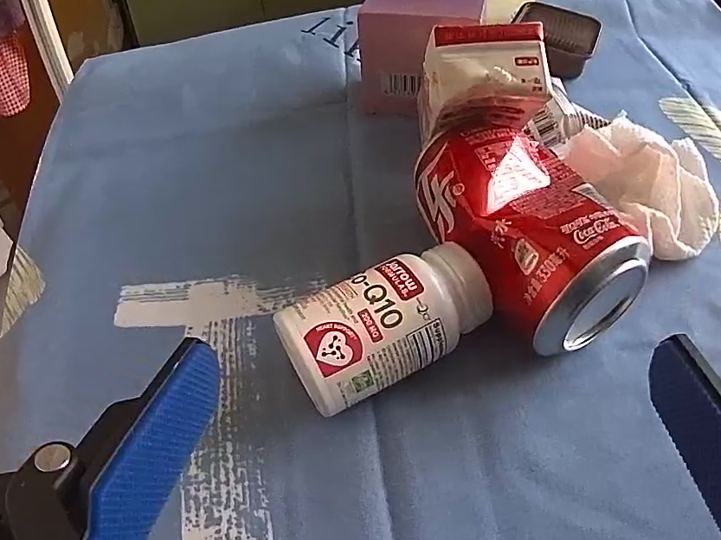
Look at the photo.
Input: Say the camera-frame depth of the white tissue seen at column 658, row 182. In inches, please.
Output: 10 in
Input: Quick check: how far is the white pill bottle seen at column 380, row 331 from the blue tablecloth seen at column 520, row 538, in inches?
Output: 4 in
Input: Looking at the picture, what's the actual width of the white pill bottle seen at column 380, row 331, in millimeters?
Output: 44 mm
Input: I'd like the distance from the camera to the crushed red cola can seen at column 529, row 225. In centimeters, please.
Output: 21 cm
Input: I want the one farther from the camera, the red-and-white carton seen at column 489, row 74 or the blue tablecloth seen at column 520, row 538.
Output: the red-and-white carton
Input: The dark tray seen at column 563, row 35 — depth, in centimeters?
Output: 39 cm
